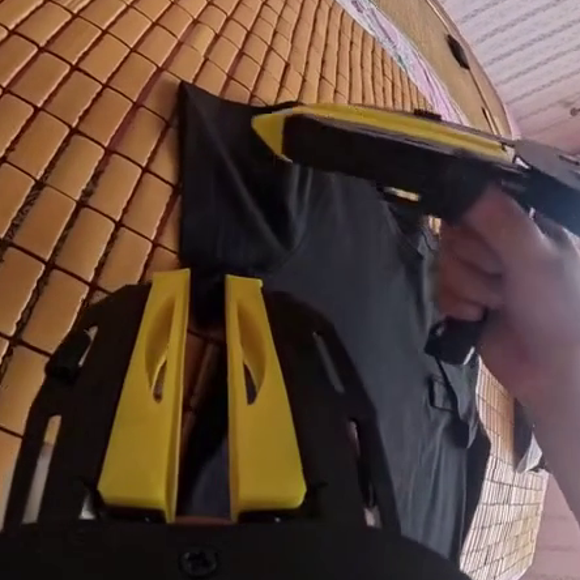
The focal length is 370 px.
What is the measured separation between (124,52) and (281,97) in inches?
5.93

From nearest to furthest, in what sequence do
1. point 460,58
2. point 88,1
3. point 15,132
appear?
point 15,132 → point 88,1 → point 460,58

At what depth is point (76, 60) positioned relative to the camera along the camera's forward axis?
0.178m

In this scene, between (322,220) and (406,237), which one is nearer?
(322,220)

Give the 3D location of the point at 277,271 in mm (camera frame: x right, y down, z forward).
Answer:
(-9, -14, 263)

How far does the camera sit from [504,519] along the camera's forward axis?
0.634 metres

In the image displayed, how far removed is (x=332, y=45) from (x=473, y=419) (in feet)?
1.757

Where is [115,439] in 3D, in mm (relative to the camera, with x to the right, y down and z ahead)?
(-34, 31, 65)

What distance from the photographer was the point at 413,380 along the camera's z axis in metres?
0.388

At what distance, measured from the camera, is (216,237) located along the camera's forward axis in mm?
231

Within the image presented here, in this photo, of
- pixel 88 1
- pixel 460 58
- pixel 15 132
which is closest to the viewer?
pixel 15 132

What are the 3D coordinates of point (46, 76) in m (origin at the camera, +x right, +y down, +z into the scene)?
(-0.139, -0.128, 0.163)

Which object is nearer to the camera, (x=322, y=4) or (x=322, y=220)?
(x=322, y=220)

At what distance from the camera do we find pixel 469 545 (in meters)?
0.484

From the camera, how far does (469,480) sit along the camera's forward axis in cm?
46.3

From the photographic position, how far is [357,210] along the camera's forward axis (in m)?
0.359

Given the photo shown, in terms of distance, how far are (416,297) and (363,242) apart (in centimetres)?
11.1

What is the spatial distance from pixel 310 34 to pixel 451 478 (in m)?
0.581

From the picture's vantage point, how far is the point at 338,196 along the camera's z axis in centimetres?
34.0

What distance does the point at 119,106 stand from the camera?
0.195 m

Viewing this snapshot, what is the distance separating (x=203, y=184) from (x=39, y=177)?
10.4cm

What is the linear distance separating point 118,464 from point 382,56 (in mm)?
668
